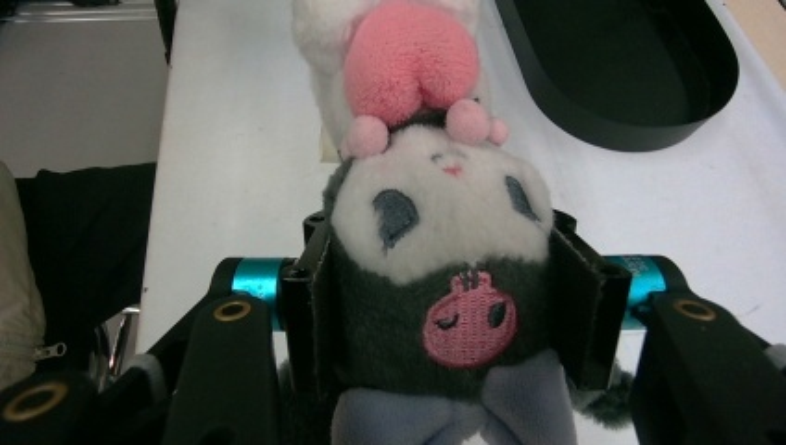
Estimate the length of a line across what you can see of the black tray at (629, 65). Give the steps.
Actual size ≈ 15.5 cm
Opposite edges: (523, 76), (736, 76)
Size in the image = 736 - 523 = 213 px
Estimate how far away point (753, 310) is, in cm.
25.5
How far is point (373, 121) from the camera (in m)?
0.071
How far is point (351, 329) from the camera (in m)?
0.069
